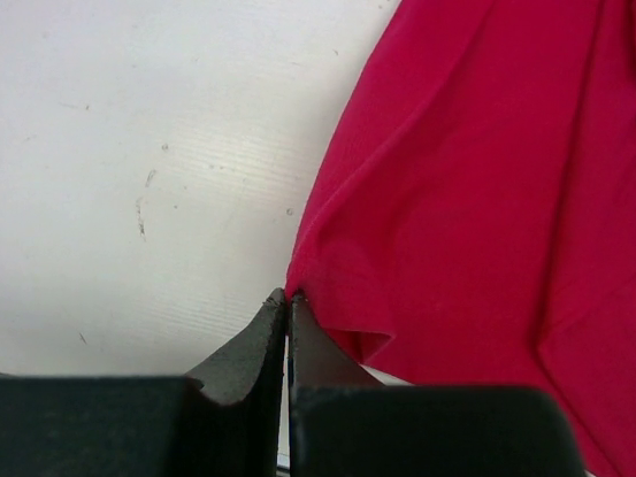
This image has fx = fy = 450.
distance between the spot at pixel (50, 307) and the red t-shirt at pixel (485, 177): 11.4 inches
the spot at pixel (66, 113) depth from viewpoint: 11.8 inches
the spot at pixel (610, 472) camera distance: 10.0 inches
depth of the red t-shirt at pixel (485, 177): 10.8 inches
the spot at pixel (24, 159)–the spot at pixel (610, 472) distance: 16.3 inches
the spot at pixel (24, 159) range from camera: 11.8 inches
